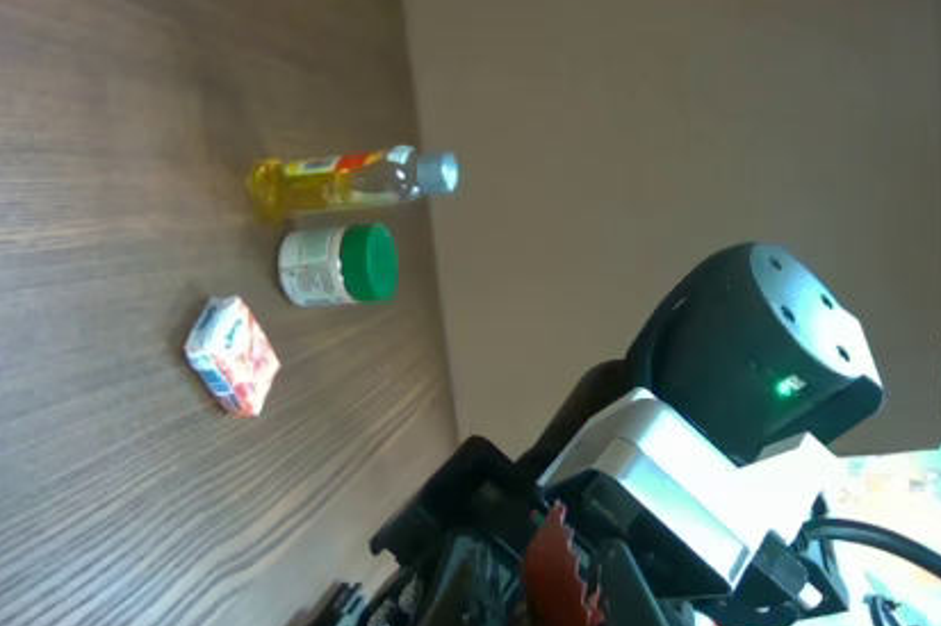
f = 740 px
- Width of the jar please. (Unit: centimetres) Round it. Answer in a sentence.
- The true width of the jar is 6cm.
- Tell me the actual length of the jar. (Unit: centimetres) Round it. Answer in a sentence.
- The object referred to as the jar is roughly 10cm long.
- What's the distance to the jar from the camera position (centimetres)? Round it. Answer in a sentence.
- The camera's distance to the jar comes out to 60cm.
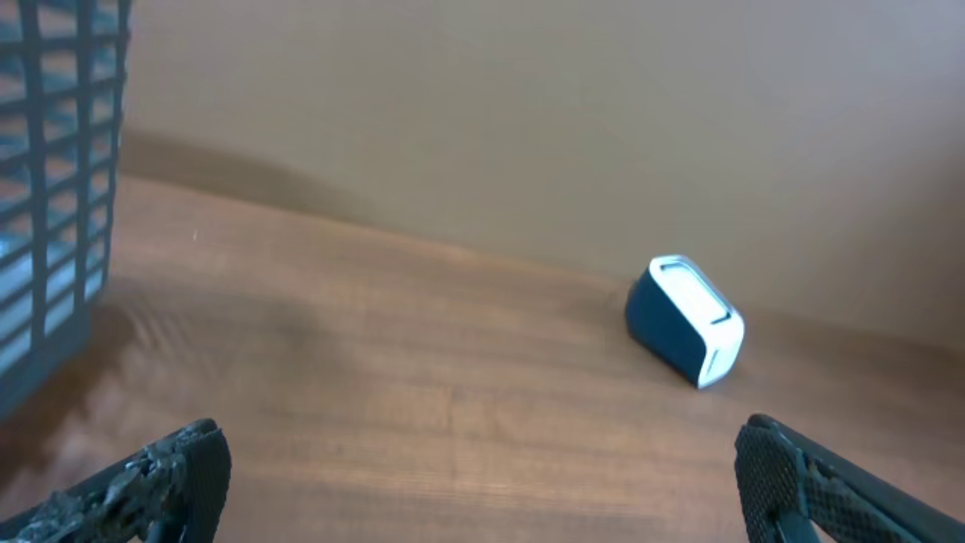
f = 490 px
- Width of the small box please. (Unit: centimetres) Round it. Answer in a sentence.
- The true width of the small box is 13cm.
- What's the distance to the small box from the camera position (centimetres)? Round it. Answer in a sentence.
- The camera's distance to the small box comes out to 49cm.
